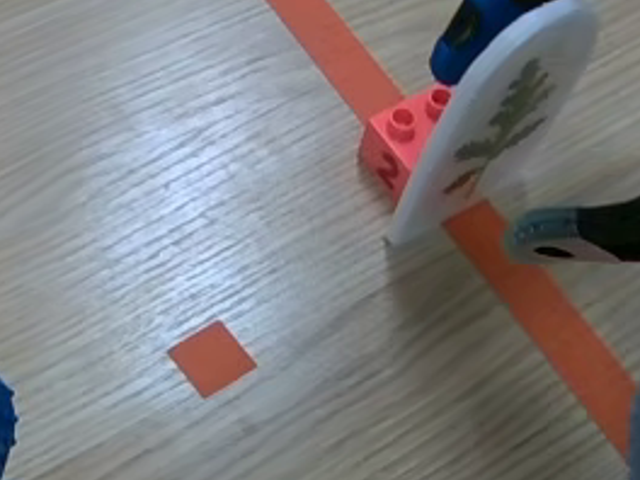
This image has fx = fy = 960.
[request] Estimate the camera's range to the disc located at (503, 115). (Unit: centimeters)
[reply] 27.8
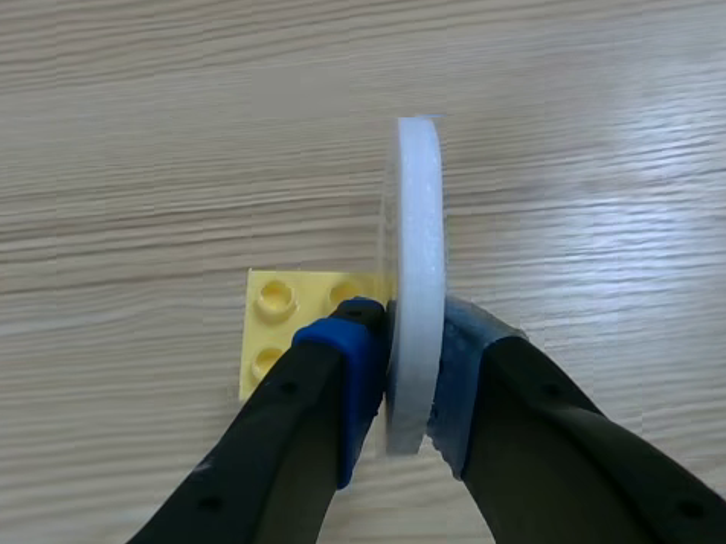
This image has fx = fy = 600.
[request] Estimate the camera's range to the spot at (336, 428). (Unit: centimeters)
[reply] 9.8
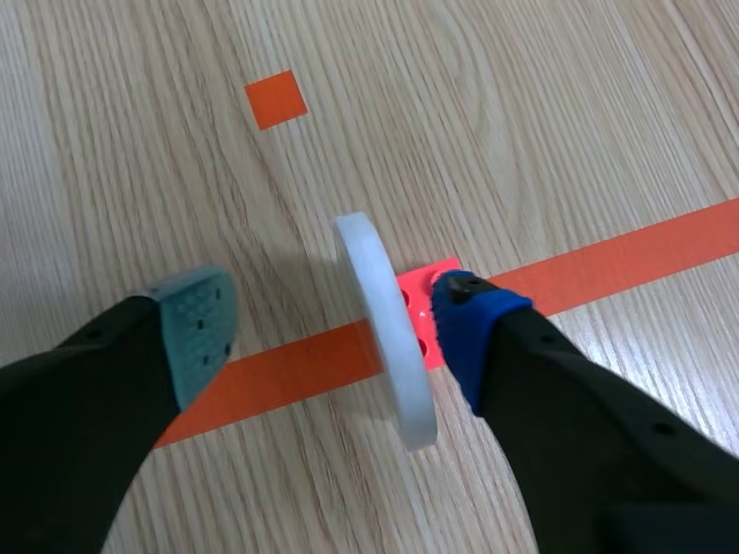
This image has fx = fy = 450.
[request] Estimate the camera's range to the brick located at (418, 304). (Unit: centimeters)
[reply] 15.8
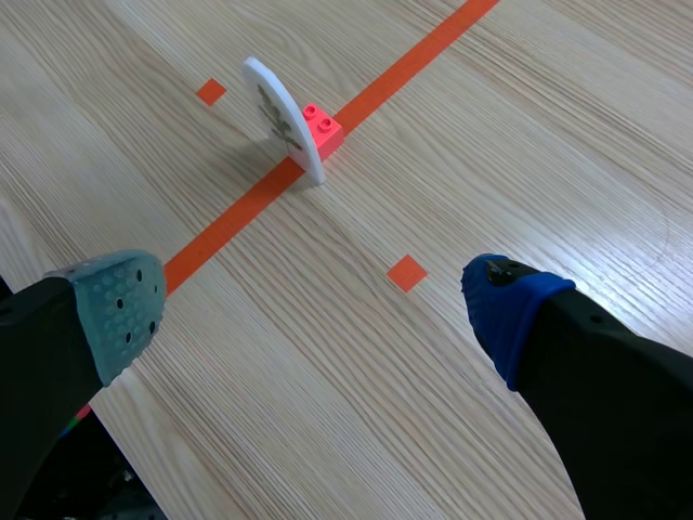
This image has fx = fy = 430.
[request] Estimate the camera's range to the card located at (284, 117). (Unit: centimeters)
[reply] 25.3
